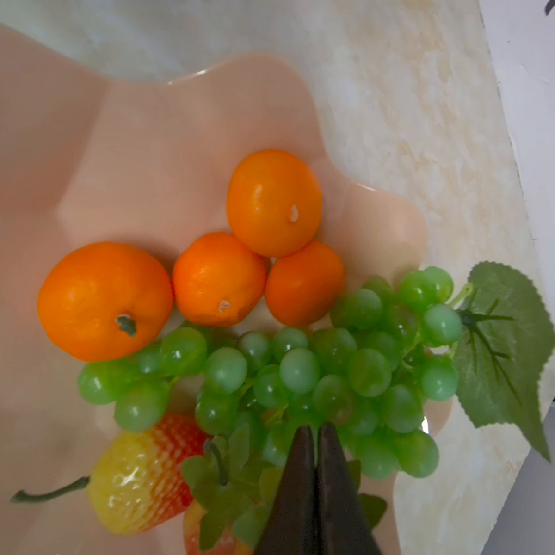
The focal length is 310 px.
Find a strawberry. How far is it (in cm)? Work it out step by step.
Position in the image: (144, 475)
Opposite edges: (102, 454), (146, 530)
Size in the image = sqrt((146 - 102)^2 + (530 - 454)^2) = 88 px
Actual size: about 3.4 cm
Distance = focal length * actual size / size in the image = 310 * 3.4 / 88 = 12.0 cm
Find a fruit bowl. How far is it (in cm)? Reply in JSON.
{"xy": [5, 144], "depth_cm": 9.4}
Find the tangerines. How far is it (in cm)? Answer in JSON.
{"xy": [104, 299], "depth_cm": 11.1}
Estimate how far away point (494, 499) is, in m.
0.344
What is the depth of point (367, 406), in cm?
13.4
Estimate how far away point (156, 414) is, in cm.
12.4
